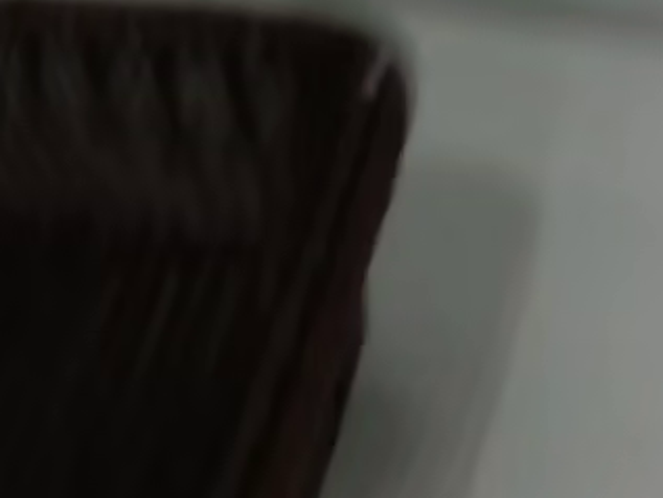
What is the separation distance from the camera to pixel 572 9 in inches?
19.25

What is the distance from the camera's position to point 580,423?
1.214 feet

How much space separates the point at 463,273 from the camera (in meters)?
0.42

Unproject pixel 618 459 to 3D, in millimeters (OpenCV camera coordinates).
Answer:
(83, 61, 362)

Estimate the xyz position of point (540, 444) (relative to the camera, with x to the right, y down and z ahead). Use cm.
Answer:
(6.2, 5.8, 36.8)

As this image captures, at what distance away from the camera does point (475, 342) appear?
0.40m

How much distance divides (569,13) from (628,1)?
2.4cm

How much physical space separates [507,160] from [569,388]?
0.10 metres

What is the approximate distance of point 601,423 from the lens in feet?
1.21

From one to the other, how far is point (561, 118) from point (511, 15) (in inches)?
2.37

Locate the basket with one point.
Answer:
(15, 325)

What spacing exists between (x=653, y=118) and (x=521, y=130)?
0.151ft

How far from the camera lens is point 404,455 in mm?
376

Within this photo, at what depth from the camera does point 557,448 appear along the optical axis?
36.7 centimetres

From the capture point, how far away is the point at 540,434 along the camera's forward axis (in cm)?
37.1
